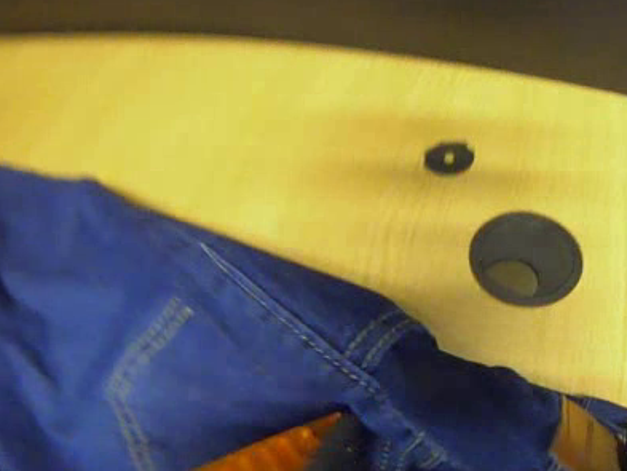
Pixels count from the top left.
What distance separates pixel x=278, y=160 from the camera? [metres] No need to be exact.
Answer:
0.28m
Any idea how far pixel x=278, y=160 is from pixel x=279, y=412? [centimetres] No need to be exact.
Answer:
16cm
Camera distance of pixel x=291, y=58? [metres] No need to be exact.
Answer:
0.31m
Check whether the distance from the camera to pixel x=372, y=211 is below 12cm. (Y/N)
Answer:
N
